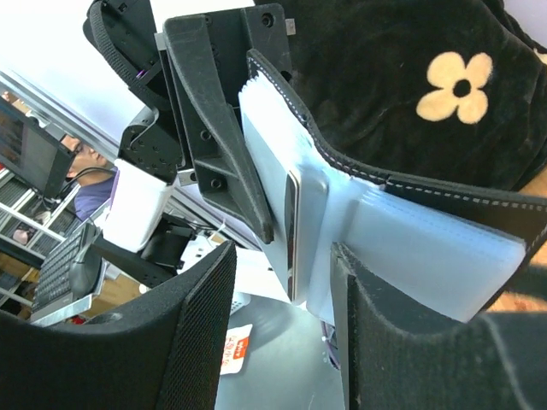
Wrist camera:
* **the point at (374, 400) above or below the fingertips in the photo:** Below
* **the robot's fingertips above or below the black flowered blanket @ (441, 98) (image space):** Below
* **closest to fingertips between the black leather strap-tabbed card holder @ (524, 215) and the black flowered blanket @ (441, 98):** The black leather strap-tabbed card holder
